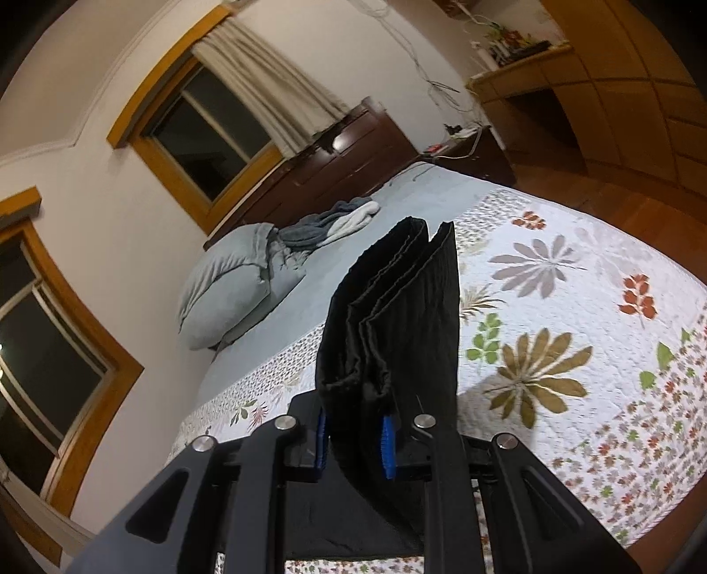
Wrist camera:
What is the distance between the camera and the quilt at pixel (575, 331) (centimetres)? 26.2
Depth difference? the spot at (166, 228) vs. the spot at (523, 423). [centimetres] 168.4
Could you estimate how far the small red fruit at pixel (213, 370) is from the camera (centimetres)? No small red fruit visible
